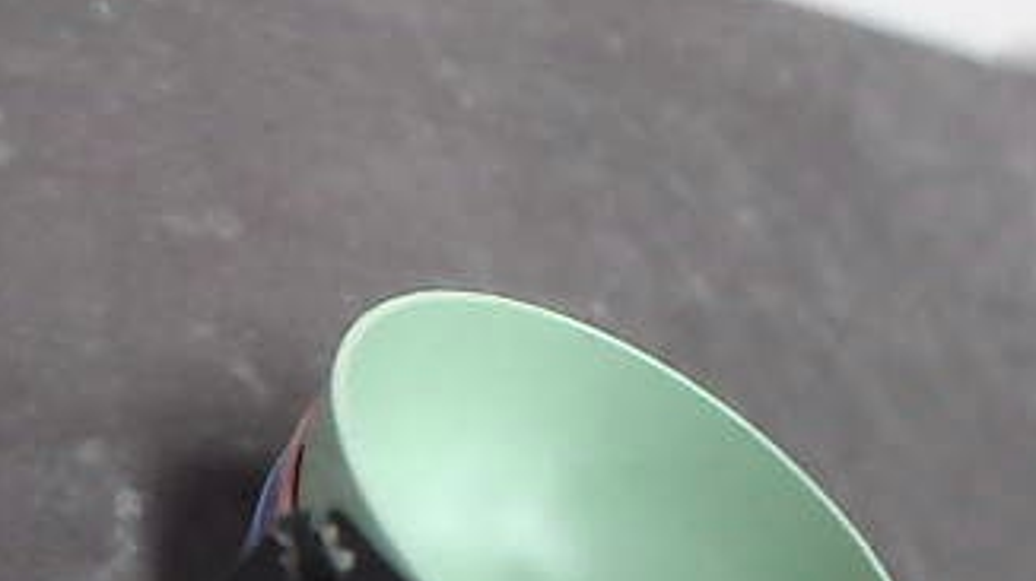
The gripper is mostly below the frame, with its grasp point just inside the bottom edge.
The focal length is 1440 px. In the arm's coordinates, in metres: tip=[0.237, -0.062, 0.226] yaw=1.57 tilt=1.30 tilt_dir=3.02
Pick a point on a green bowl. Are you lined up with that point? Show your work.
Green bowl: at (624, 569)
Going straight down, the gripper lands: below the picture
Offset right in the picture ~ 0.154 m
Offset up in the picture ~ 0.171 m
Picture right, in the arm's axes = (cos(yaw), sin(yaw)) = (cos(1.57), sin(1.57)) = (0.001, 1.000)
Picture up, in the arm's axes = (-sin(yaw), cos(yaw)) = (-1.000, 0.001)
Move = offset right * picture right + offset up * picture up = 0.154 * (0.001, 1.000) + 0.171 * (-1.000, 0.001) = (-0.171, 0.154) m
Goal = tip + move = (0.237, -0.062) + (-0.171, 0.154) = (0.066, 0.092) m
Length of the move = sqrt((-0.171)**2 + 0.154**2) = 0.230 m
Lined up (within 0.02 m)? 0.230 >= 0.02, so no
